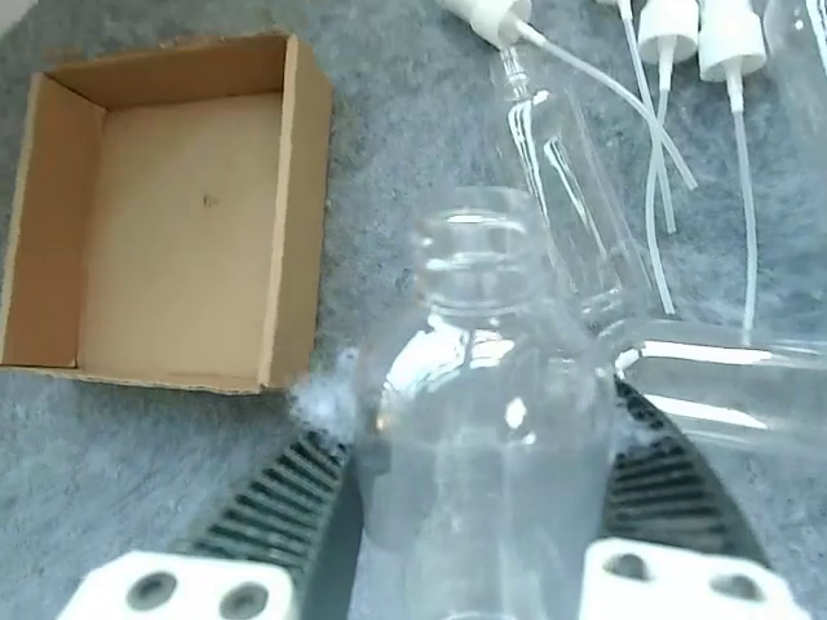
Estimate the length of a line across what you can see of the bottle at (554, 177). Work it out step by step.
True size ≈ 13.2 cm
Endpoints: (503, 51), (614, 322)
Size in the image = sqrt((614 - 503)^2 + (322 - 51)^2) = 293 px
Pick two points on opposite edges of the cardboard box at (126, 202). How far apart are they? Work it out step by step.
True size ≈ 15.4 cm
Endpoints: (16, 194), (322, 218)
Size in the image = sqrt((322 - 16)^2 + (218 - 194)^2) = 307 px
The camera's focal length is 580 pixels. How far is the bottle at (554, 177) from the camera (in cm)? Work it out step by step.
Distance = focal length * true size / size in the image = 580 * 13.2 / 293 = 26.1 cm
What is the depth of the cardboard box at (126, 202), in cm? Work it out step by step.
Distance = focal length * true size / size in the image = 580 * 15.4 / 307 = 29.1 cm
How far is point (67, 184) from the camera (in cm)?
30.9
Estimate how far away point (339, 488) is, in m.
0.101
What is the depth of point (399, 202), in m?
0.271
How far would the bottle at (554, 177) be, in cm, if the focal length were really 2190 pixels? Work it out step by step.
Distance = focal length * true size / size in the image = 2190 * 13.2 / 293 = 98.7 cm
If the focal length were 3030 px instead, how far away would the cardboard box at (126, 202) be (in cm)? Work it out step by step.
Distance = focal length * true size / size in the image = 3030 * 15.4 / 307 = 152.0 cm
